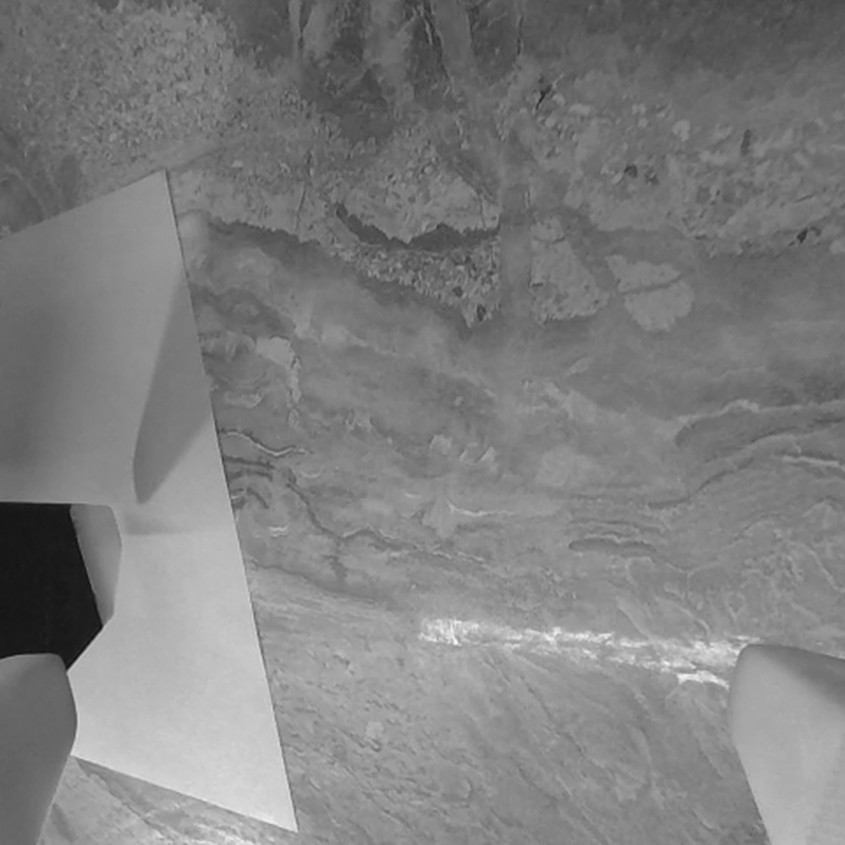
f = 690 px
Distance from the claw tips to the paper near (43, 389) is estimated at 19.2 cm.
